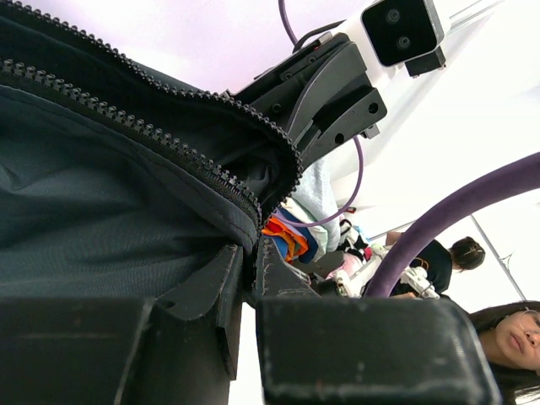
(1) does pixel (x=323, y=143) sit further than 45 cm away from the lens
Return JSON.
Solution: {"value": false}
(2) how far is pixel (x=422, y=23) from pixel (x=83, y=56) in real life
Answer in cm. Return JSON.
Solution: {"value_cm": 19.3}
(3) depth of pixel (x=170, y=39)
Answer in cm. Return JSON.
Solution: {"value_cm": 63.3}
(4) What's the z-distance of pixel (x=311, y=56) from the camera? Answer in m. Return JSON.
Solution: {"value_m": 0.204}
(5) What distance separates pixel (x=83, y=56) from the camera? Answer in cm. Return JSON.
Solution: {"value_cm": 13.8}
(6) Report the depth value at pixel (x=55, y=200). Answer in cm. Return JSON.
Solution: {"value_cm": 14.0}
